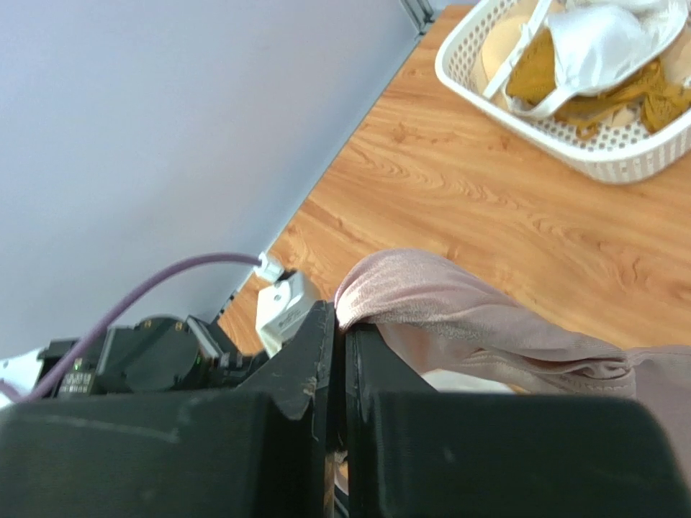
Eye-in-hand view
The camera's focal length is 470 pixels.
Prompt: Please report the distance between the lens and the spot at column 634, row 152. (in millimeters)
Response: 422 millimeters

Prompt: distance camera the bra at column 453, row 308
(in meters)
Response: 0.129 meters

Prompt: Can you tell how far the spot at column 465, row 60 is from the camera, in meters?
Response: 0.659 meters

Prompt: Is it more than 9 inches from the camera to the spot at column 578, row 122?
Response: yep

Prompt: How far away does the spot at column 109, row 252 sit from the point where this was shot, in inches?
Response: 28.2 inches

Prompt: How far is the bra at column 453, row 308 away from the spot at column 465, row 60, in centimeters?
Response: 62.4 centimeters

